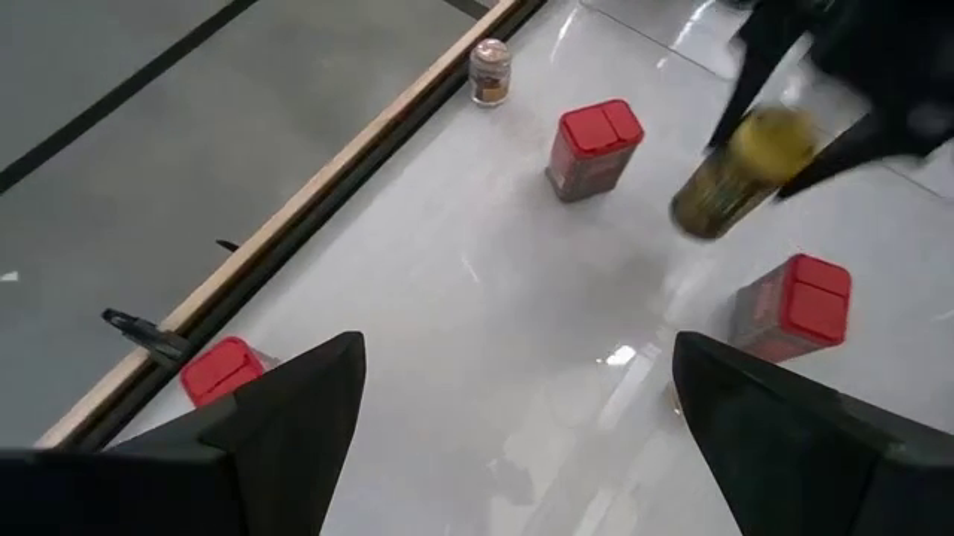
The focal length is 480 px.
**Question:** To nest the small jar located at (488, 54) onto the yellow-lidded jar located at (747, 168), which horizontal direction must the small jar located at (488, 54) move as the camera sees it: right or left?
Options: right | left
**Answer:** right

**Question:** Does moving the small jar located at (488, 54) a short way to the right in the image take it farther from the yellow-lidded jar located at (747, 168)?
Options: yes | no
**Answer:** no

